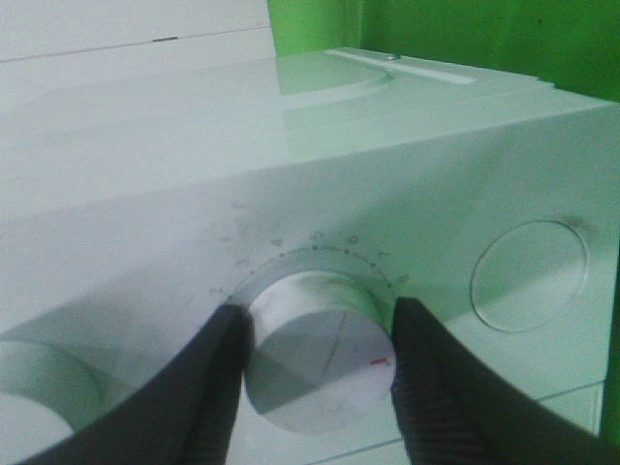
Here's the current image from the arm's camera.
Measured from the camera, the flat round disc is 13.3 cm away.
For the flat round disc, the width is 3.5 cm.
